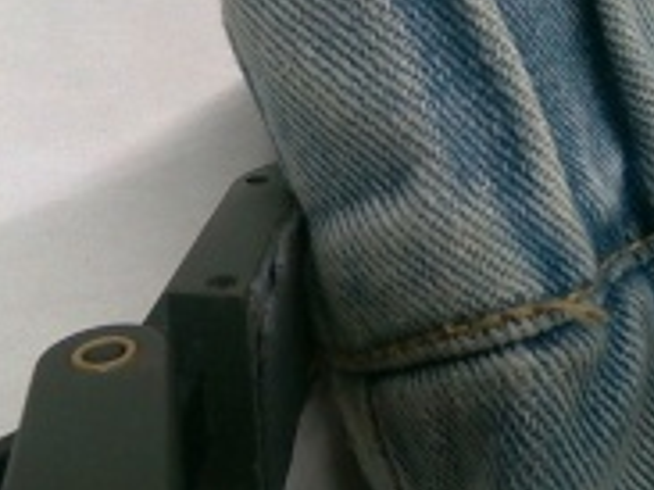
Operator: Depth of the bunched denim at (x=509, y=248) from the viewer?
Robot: Approximately 71 millimetres.
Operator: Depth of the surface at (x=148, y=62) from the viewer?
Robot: Approximately 117 millimetres.
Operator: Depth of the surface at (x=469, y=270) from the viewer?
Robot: Approximately 72 millimetres.
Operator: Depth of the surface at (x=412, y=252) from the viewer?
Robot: Approximately 73 millimetres.
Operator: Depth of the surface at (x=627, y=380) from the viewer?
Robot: Approximately 75 millimetres.
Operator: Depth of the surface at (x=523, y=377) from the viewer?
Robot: Approximately 71 millimetres.
